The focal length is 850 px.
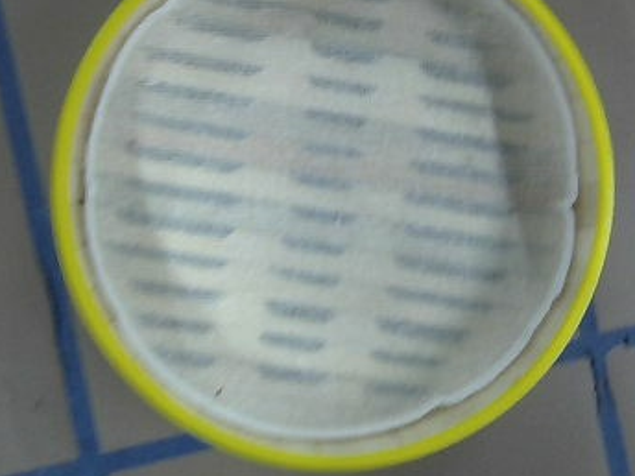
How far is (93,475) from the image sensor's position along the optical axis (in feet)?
1.274

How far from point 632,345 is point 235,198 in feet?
0.656

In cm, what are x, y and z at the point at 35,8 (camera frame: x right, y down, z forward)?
(-12.6, -10.3, 37.6)

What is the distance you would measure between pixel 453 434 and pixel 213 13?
8.32 inches

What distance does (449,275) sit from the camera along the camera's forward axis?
1.306 feet

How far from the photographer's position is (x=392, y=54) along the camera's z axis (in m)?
0.383

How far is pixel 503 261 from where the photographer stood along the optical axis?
0.394m

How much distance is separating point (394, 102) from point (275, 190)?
0.067 meters

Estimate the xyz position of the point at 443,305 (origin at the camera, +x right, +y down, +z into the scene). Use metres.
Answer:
(0.059, 0.031, 0.399)

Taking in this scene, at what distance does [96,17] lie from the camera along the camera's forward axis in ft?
1.245

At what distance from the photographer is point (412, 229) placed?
396mm

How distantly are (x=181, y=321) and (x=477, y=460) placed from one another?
15.3 centimetres

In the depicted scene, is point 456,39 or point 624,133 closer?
point 456,39

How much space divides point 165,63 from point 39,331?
0.133 m

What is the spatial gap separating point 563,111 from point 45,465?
279 millimetres

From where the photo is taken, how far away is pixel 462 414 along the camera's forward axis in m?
0.377

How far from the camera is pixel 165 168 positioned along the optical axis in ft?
1.253

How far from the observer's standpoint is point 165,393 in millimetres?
371

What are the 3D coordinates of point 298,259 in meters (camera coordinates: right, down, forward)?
(-0.009, 0.010, 0.393)
